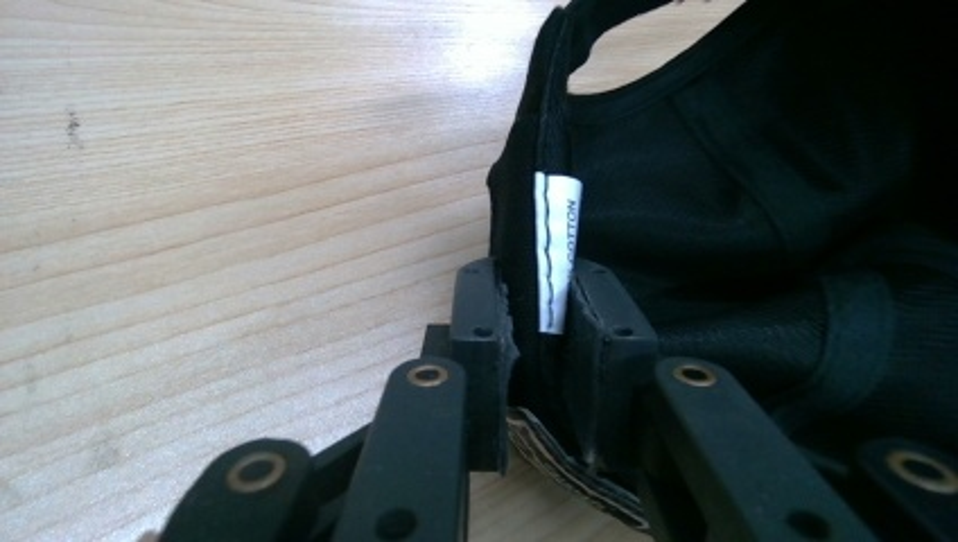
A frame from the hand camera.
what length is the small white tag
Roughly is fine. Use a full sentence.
Tip to tip, the small white tag measures about 29 mm.
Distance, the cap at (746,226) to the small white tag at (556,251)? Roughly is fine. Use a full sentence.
The distance of the cap from the small white tag is about 68 mm.
